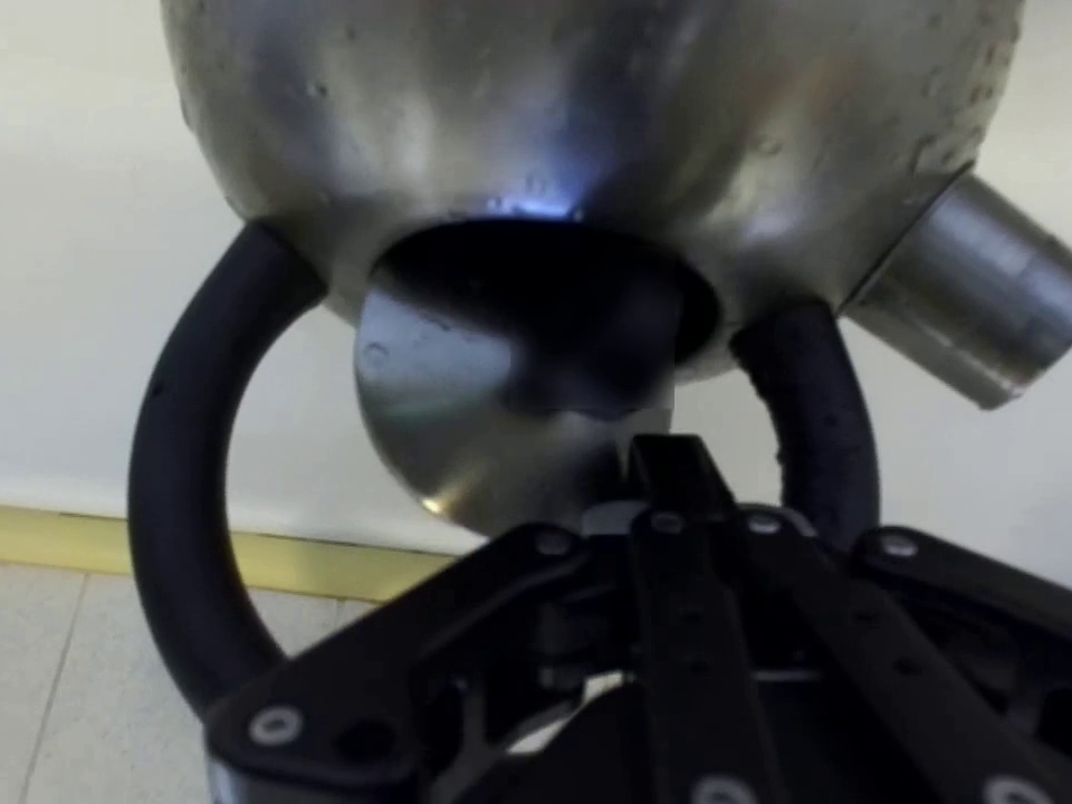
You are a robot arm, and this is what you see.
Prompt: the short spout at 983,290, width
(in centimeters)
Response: 3.7 centimeters

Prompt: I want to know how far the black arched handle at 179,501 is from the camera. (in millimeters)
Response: 136 millimeters

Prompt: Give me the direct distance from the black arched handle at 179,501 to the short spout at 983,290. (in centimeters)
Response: 14.2 centimeters

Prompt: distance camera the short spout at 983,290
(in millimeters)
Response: 143 millimeters

